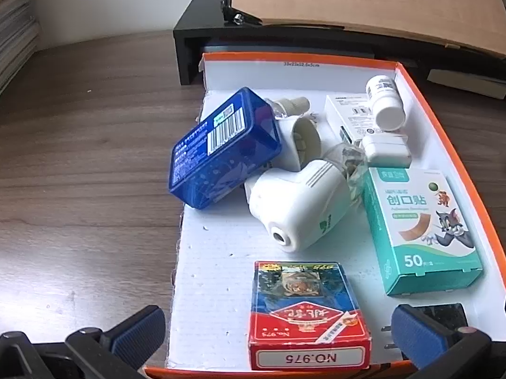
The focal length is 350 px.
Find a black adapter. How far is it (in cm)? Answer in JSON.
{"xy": [446, 314], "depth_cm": 20.7}
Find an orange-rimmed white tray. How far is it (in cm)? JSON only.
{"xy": [210, 375], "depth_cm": 16.6}
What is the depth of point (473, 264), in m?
0.219
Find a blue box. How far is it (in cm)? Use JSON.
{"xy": [219, 146], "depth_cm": 23.6}
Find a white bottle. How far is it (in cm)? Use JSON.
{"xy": [384, 104], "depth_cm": 28.9}
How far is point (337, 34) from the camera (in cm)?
34.1
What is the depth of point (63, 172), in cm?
30.0
